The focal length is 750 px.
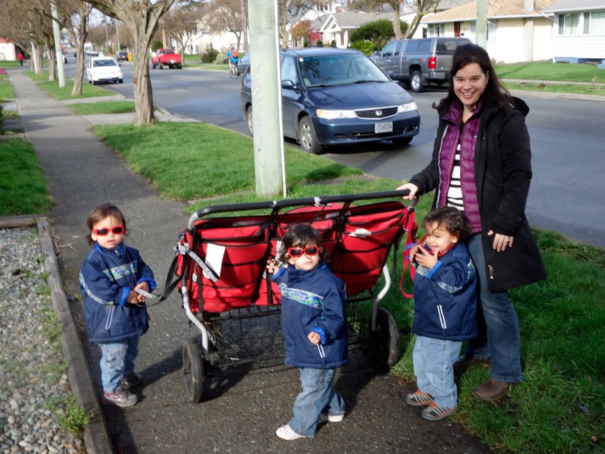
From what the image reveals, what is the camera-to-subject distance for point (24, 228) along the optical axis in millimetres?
8237

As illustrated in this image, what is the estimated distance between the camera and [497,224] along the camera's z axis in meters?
3.61

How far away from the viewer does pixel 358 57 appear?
14485mm

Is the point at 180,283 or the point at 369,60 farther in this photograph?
the point at 369,60

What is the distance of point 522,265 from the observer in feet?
12.2

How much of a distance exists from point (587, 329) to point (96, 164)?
31.6 feet

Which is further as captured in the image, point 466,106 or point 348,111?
point 348,111

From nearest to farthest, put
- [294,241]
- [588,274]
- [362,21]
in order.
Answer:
[294,241], [588,274], [362,21]

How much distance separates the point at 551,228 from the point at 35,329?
5072mm

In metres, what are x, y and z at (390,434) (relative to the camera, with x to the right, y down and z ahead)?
(0.46, 1.09, 3.92)

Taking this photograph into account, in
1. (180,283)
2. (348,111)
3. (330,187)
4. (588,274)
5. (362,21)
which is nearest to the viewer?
(180,283)

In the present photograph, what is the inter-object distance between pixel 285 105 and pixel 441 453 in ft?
35.3

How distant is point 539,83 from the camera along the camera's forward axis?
27.2 meters

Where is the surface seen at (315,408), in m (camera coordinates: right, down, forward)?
(0.07, 0.93, 3.83)

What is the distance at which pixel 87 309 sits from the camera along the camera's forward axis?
4169mm

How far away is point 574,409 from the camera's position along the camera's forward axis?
3.86 m

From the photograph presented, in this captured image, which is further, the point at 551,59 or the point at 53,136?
the point at 551,59

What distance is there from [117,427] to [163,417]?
0.25m

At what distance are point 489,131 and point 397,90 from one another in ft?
33.6

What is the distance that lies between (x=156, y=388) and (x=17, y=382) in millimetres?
797

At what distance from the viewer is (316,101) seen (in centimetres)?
1297

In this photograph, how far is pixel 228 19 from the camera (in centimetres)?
7994

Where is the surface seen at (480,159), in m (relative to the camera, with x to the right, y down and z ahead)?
(0.89, -0.34, 3.71)
